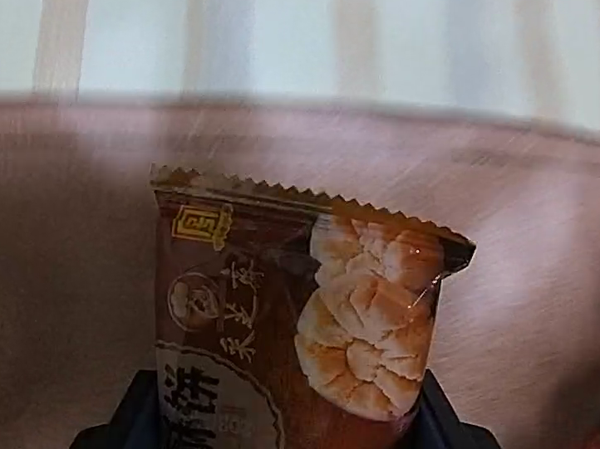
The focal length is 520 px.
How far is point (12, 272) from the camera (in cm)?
14.8
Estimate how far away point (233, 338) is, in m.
0.09
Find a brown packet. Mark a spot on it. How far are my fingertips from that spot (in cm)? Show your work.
Where the fingertips would meet: pixel (270, 379), depth ≈ 13.1 cm
Brown packet: pixel (294, 305), depth ≈ 9.0 cm
Ahead = object depth − fingertip depth = 9.0 − 13.1 = -4.1 cm
Right of the fingertips ≈ 0.4 cm
Down from the fingertips ≈ -2.4 cm
Total distance = √(ahead² + right² + down²) = √((-4.1)² + 0.4² + (-2.4)²) = 4.8 cm
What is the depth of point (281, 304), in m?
0.09
